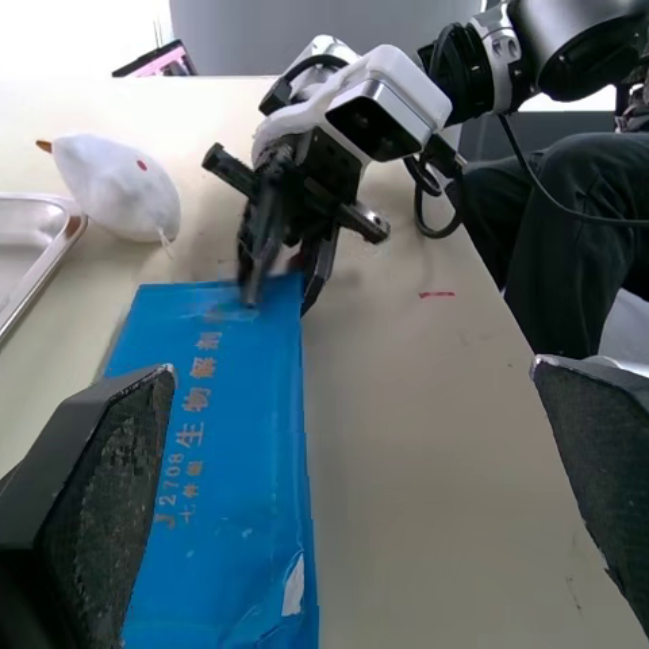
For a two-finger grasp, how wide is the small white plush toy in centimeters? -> 4.6
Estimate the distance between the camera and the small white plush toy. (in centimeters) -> 29.4
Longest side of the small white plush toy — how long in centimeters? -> 7.8
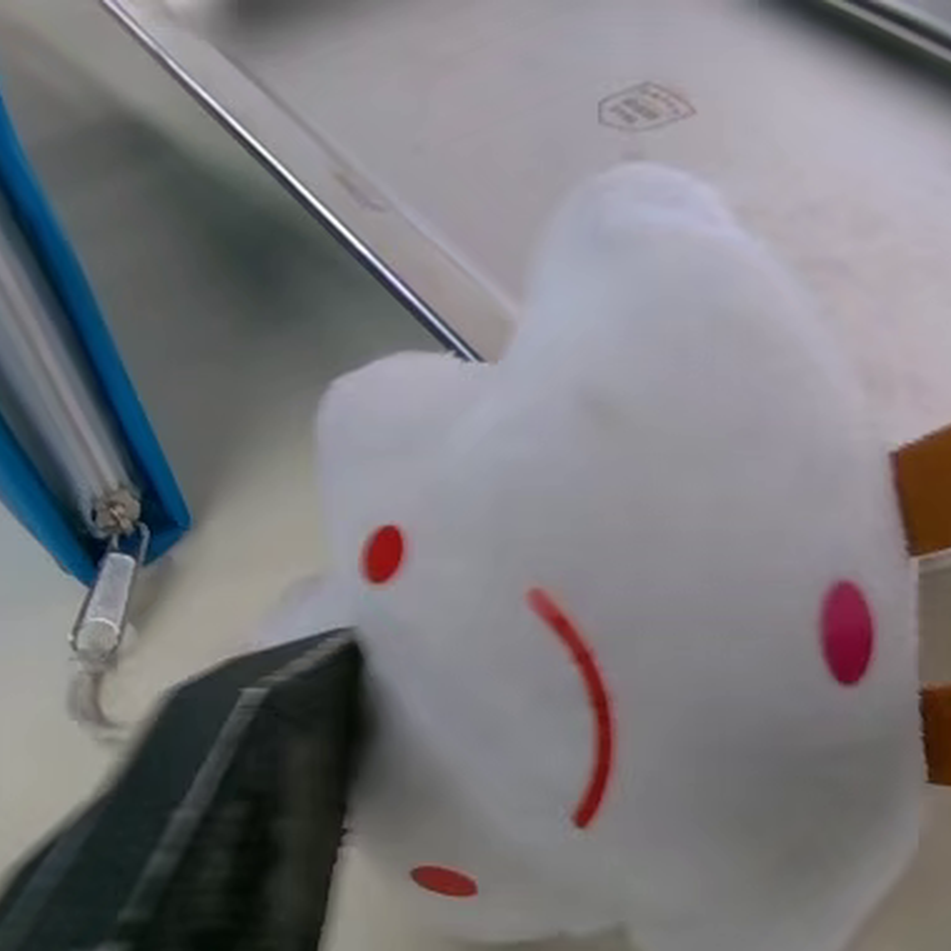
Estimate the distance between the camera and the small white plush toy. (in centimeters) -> 8.4
